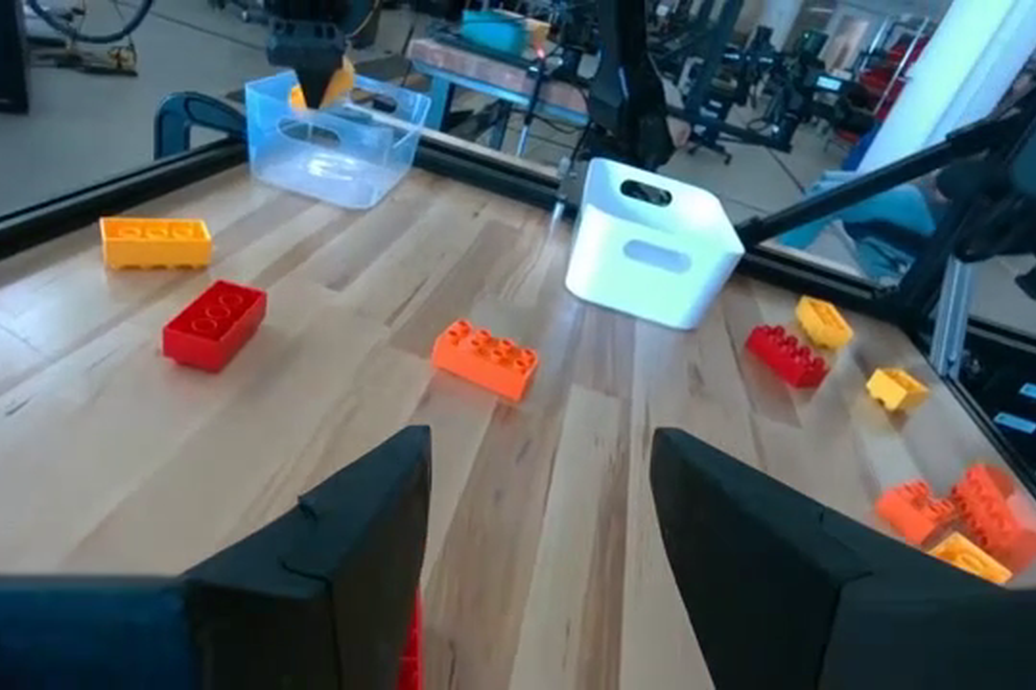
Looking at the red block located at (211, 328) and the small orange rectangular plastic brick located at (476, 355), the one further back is the small orange rectangular plastic brick.
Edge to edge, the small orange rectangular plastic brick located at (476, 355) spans 0.032 m.
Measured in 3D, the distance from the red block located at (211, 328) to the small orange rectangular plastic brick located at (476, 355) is 0.156 m.
